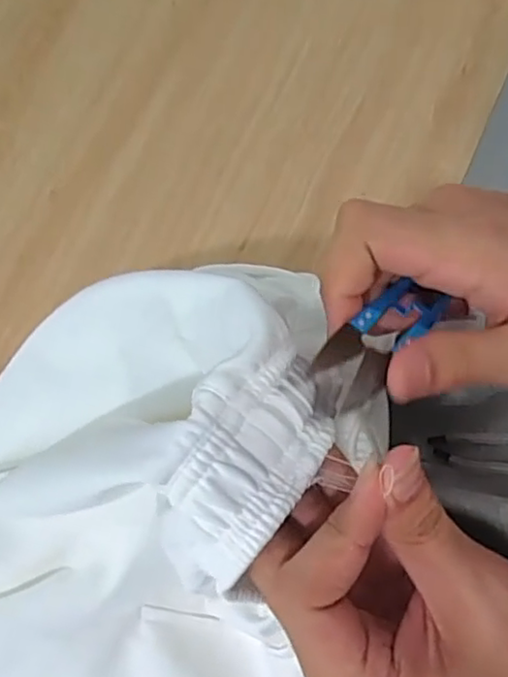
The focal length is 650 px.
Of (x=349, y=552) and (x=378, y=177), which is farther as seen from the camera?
(x=378, y=177)

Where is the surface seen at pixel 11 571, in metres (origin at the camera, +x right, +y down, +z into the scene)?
(-0.149, 0.143, 0.398)

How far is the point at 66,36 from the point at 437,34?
31.7 centimetres

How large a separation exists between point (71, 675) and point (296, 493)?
0.247 meters

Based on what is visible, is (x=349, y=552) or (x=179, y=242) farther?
(x=179, y=242)

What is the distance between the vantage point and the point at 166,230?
517 millimetres

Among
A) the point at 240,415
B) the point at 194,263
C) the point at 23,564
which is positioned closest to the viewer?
the point at 240,415

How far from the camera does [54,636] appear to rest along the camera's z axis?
0.390 metres

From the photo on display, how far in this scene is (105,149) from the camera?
21.14 inches

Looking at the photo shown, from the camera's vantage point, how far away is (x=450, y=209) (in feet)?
0.835

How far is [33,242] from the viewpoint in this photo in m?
0.507

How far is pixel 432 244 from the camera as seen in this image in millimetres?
239

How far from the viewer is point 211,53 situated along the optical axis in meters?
0.554

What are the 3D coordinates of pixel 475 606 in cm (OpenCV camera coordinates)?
(7.3, 8.8, 21.4)

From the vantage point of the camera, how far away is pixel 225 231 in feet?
1.695

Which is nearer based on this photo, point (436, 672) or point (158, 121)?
point (436, 672)

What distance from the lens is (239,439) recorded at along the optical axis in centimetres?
22.8

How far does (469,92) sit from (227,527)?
1.487 feet

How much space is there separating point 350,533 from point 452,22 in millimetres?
501

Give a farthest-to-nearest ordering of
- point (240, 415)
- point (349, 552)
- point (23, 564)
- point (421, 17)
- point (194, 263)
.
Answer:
1. point (421, 17)
2. point (194, 263)
3. point (23, 564)
4. point (240, 415)
5. point (349, 552)

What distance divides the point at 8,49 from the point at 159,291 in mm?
361

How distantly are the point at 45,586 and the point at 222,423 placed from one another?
23.9 centimetres

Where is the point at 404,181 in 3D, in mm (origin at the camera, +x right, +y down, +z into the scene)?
(120, -124, 521)
